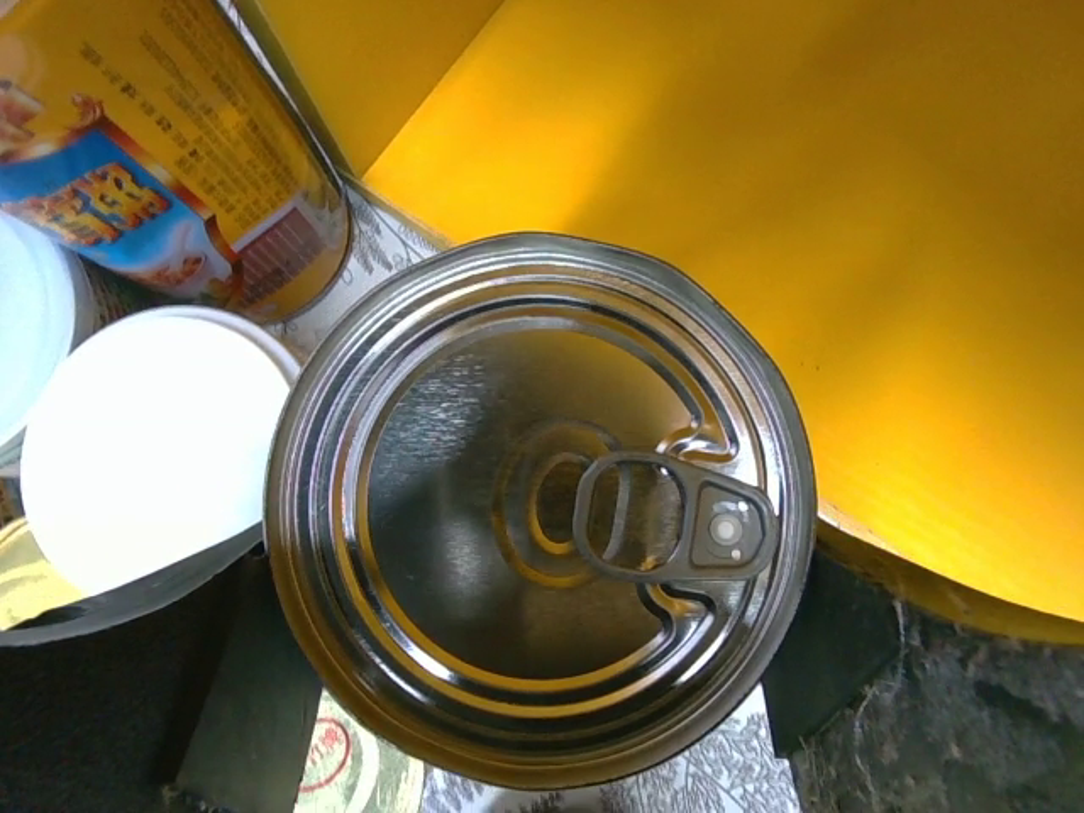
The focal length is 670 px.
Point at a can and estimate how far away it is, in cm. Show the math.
Pixel: (539, 500)
Endpoints: (458, 773), (619, 249)
Apparent size = sqrt((619 - 458)**2 + (773 - 249)**2) = 548 px
Real size ~ 7.7 cm
Distance from the camera = focal length * real size / apparent size = 670 * 7.7 / 548 = 9.4 cm
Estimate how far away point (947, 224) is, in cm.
21.5
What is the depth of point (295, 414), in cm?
9.4
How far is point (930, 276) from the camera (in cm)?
21.4
